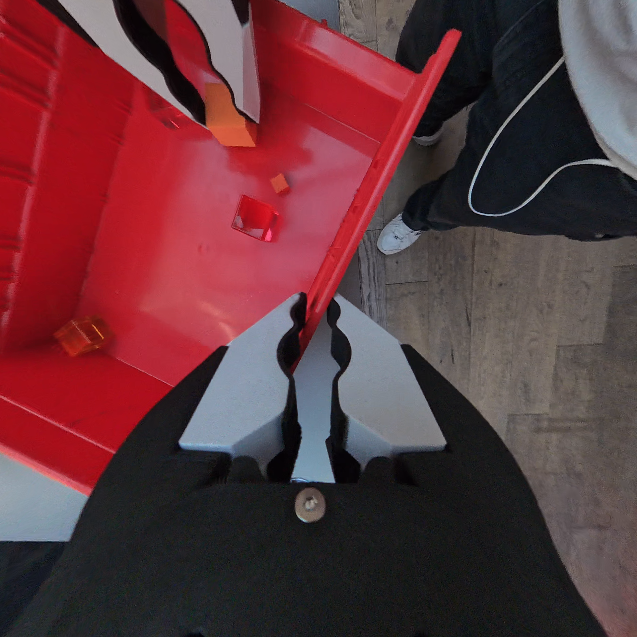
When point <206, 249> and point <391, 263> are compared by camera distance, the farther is point <391, 263>.
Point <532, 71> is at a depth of 23.0 centimetres.
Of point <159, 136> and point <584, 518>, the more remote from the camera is point <584, 518>.
